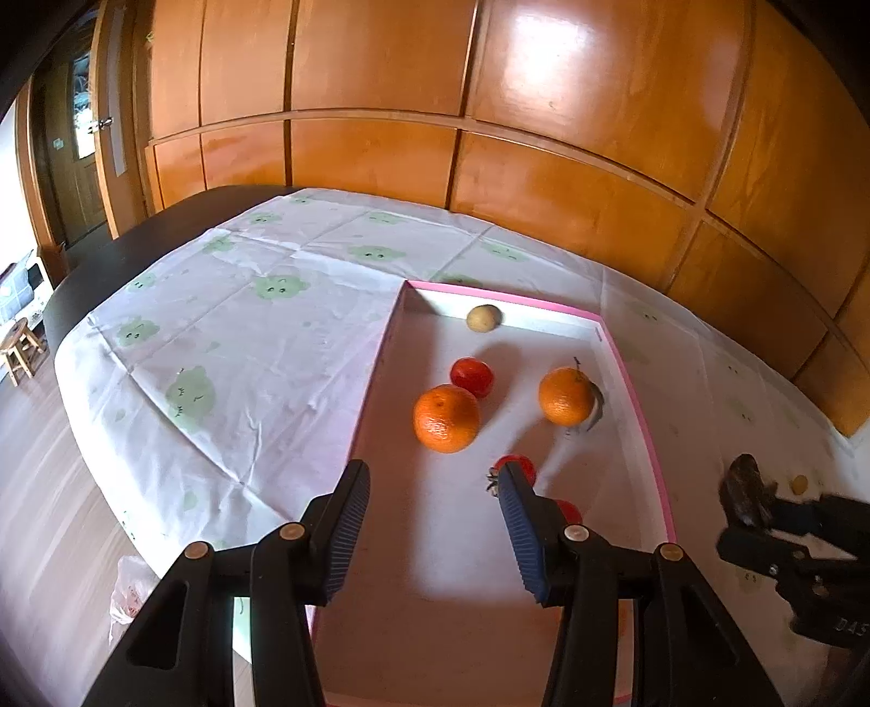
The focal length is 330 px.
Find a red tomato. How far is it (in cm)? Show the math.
Position in the image: (469, 374)
Opposite edges: (453, 364), (492, 387)
Span in pixels = √((492 − 453)² + (387 − 364)²) = 45 px
True span ≈ 3.1 cm
Depth = focal length × true span ÷ span in pixels = 330 × 3.1 ÷ 45 = 22.7 cm
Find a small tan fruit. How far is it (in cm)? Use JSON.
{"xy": [484, 317], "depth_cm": 27.3}
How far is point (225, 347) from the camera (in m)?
0.244
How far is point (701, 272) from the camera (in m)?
0.383
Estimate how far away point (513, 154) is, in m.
0.410
